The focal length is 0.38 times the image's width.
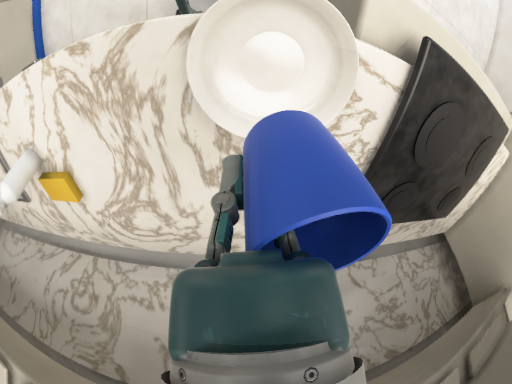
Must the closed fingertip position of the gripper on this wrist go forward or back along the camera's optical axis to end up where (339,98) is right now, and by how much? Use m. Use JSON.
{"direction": "forward", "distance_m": 0.120}

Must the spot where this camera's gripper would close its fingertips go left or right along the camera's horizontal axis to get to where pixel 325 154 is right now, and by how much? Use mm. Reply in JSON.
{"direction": "right", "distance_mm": 34}

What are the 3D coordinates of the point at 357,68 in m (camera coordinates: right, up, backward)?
(0.133, 0.161, -0.195)

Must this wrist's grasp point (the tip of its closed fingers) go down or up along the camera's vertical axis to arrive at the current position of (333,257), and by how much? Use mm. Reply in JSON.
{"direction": "down", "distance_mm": 50}

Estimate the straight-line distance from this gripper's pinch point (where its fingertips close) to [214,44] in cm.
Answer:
20.3

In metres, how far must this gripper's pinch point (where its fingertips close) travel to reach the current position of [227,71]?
0.198

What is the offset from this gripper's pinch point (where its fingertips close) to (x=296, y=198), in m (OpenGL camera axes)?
(0.019, -0.013, 0.056)

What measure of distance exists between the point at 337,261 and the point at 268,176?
0.068m

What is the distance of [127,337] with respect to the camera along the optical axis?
497 millimetres

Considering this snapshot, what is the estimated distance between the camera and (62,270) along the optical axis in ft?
1.924

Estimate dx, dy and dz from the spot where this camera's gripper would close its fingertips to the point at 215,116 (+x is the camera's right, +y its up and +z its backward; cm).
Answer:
(-5.0, 9.1, -12.8)

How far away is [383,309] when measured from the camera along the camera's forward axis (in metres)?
0.674

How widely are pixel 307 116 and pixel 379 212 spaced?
0.232 ft

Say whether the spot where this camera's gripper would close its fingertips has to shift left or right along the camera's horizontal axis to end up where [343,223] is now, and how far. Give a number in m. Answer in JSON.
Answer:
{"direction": "right", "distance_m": 0.059}

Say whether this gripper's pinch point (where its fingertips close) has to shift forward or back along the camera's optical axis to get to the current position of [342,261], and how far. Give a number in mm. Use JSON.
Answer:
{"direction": "back", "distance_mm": 19}

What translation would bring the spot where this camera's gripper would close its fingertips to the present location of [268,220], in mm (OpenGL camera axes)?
(10, -21, 54)

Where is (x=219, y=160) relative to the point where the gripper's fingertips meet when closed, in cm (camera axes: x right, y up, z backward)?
(-6.4, 4.9, -24.6)

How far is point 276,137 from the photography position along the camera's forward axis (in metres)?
0.092

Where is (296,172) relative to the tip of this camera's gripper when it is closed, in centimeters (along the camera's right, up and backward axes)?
(2.0, -0.4, 4.9)

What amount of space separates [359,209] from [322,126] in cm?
6.3
